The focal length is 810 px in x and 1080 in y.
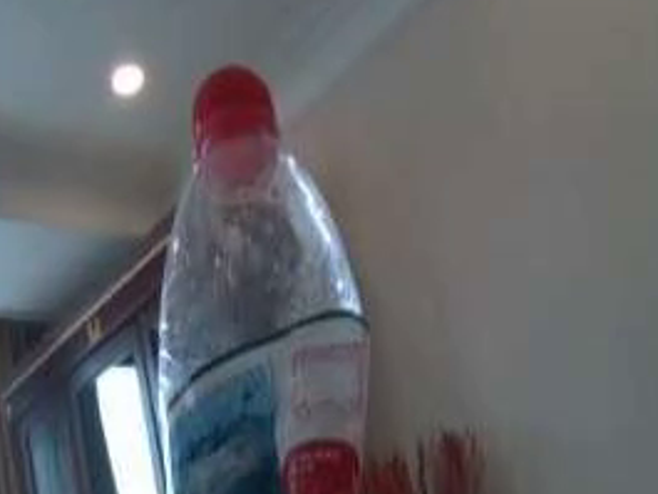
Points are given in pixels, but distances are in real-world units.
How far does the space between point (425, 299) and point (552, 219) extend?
0.447 m

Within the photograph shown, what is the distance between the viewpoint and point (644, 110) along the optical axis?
7.315 ft

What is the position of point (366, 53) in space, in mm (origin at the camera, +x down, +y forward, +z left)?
(-497, 2892, -122)

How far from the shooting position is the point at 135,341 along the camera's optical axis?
2979mm

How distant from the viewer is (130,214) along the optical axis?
3.462 meters

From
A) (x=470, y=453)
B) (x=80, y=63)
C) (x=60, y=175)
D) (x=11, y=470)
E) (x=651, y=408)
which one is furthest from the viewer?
(x=11, y=470)

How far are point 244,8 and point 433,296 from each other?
1004 millimetres

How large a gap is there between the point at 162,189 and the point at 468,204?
1.566 meters

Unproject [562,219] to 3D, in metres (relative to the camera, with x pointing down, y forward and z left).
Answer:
(-0.051, 2.347, -0.649)

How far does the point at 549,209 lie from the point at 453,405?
526 mm

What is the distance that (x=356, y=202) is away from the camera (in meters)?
2.840

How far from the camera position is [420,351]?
8.573 feet

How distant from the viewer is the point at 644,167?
2213mm

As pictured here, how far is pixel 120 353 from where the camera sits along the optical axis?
3048 millimetres

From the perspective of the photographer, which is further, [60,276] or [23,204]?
[60,276]

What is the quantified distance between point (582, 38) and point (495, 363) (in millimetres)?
727

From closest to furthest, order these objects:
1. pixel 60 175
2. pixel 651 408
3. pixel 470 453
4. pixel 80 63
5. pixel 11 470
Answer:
pixel 651 408
pixel 470 453
pixel 80 63
pixel 60 175
pixel 11 470

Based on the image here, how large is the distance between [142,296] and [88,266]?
745mm

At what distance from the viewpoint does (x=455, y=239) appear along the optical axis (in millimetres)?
2565

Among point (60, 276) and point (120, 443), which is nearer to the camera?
point (120, 443)

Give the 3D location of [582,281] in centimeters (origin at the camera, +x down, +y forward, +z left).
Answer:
(7.8, 229.0, -69.0)

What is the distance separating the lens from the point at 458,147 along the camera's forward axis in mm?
2602

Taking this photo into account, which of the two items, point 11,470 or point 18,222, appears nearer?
point 18,222
